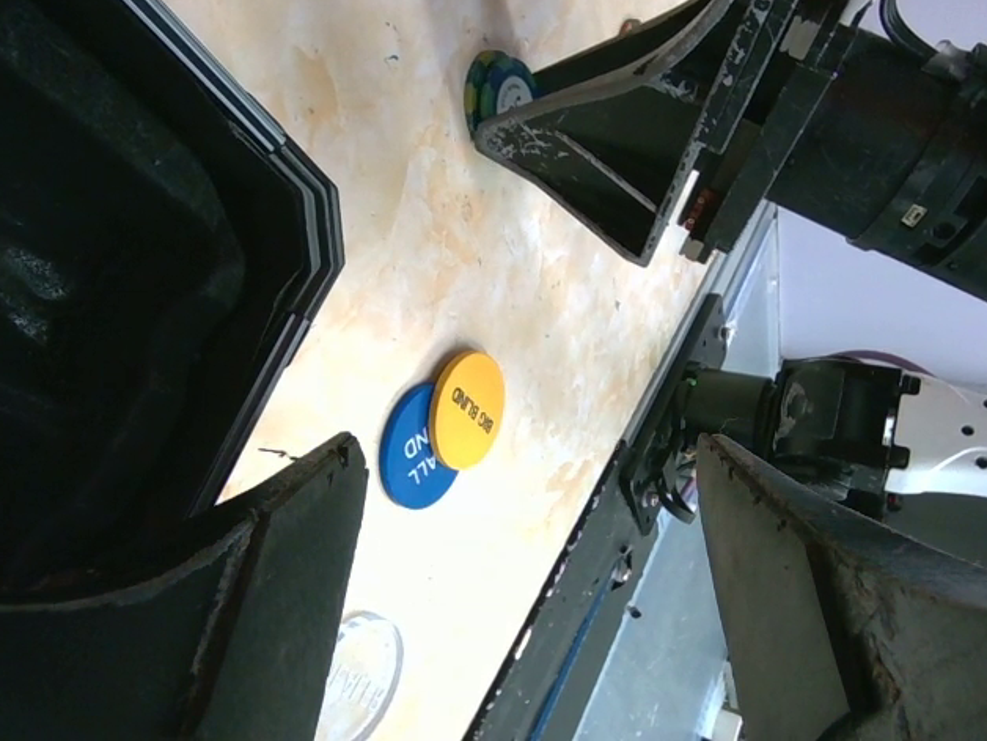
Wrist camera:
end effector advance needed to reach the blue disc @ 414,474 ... 2.0 inches.
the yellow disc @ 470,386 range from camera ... 10.6 inches.
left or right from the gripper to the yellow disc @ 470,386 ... Left.
